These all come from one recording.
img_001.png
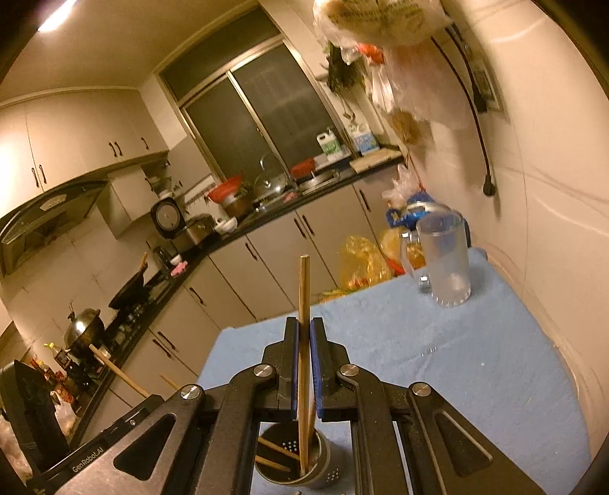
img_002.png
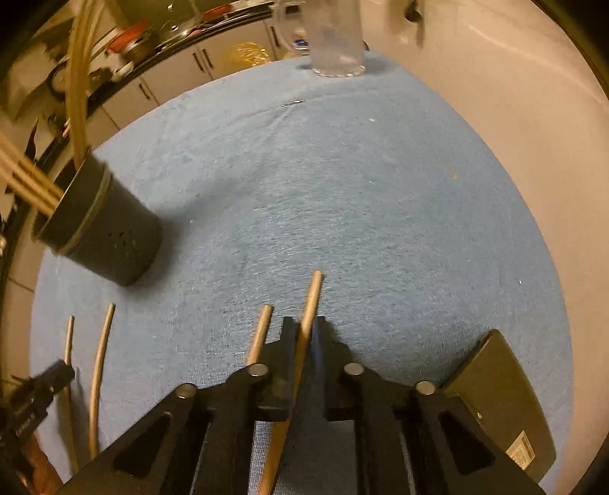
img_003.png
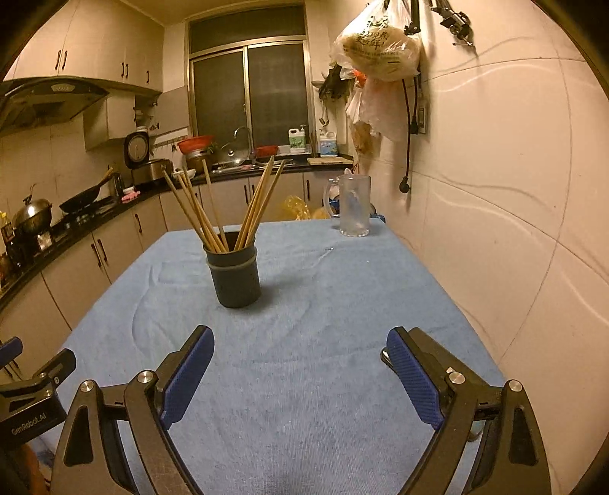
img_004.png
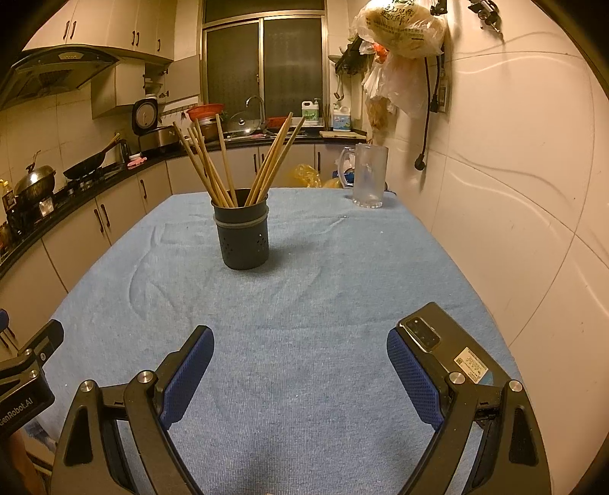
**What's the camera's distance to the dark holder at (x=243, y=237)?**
311 mm

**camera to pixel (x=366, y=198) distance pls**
546 mm

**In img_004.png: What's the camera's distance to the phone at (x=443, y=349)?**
206 mm

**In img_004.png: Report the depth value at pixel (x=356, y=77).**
1282 mm

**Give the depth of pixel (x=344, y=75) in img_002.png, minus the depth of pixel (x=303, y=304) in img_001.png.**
118 mm

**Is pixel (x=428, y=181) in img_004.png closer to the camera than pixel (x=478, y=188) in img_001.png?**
No

